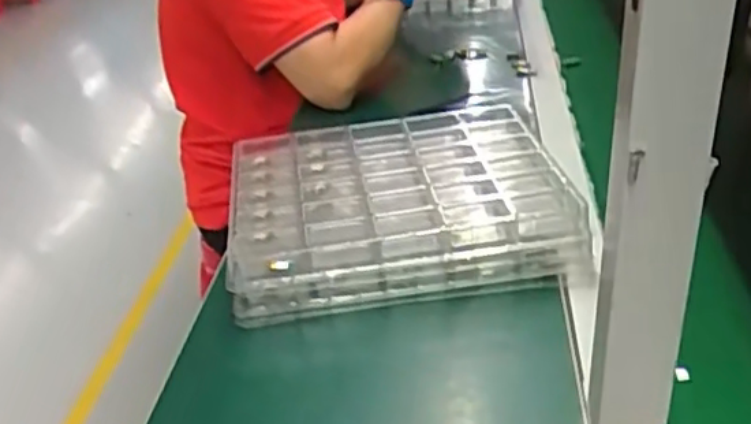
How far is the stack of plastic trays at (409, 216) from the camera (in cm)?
74.6
